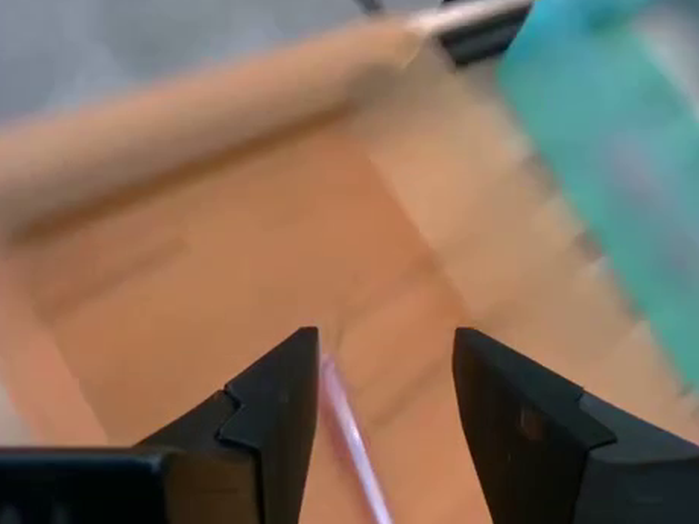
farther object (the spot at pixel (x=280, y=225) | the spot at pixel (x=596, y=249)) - the spot at pixel (x=596, y=249)
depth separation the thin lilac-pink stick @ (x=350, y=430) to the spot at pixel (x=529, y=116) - 101 millimetres
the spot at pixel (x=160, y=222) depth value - 215 millimetres
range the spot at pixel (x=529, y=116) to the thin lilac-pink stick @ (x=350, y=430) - 224 millimetres
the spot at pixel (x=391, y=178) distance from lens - 263 millimetres
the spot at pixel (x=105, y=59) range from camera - 1073 millimetres
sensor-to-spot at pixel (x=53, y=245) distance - 198 millimetres
